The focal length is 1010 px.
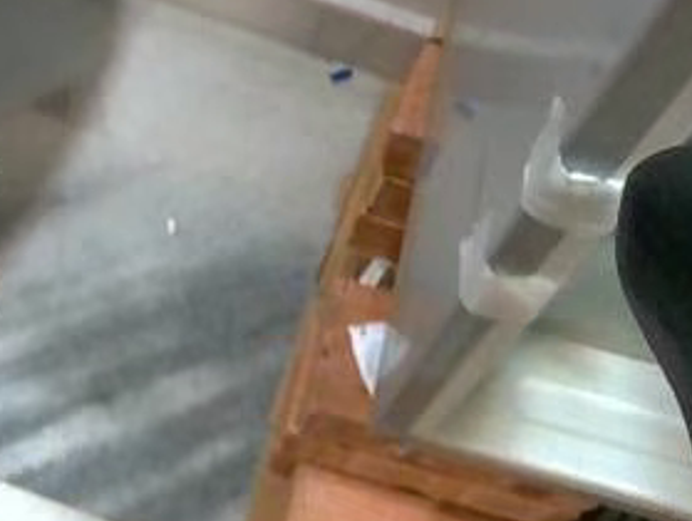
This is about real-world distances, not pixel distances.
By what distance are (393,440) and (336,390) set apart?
0.061 metres

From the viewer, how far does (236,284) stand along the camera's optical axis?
0.854m

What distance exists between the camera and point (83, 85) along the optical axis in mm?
900

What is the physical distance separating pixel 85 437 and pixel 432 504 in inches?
10.53

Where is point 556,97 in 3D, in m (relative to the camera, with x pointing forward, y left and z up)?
(0.320, -0.065, 0.051)

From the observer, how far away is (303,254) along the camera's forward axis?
2.869 feet

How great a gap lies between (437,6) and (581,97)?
60.2 cm

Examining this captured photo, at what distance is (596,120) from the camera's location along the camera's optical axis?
0.295 meters

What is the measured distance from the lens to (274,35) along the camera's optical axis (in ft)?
3.115

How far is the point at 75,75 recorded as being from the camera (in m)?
0.902

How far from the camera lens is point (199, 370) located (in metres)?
0.821

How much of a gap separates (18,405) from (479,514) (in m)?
0.356

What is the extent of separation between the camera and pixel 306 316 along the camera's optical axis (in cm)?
85.2

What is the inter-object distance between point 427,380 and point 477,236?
122 millimetres

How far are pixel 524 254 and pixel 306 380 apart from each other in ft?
1.143

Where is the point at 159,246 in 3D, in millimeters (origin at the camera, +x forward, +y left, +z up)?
(855, 161, 12)

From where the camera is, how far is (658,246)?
9.6 cm

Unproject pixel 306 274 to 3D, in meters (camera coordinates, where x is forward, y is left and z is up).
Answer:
(0.868, 0.036, -0.011)
